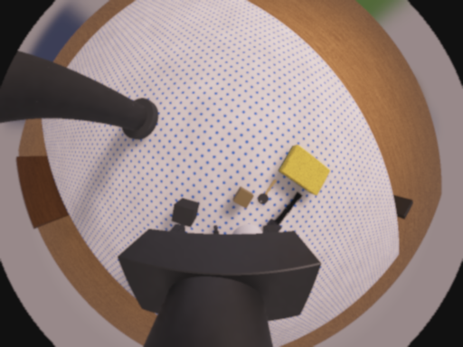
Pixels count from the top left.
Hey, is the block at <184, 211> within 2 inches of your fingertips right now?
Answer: No.
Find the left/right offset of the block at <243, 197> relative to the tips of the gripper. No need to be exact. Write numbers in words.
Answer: One inch to the right.
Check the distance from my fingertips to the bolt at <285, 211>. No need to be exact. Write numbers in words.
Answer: Six inches.
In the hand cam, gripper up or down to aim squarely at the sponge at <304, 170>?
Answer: Up.
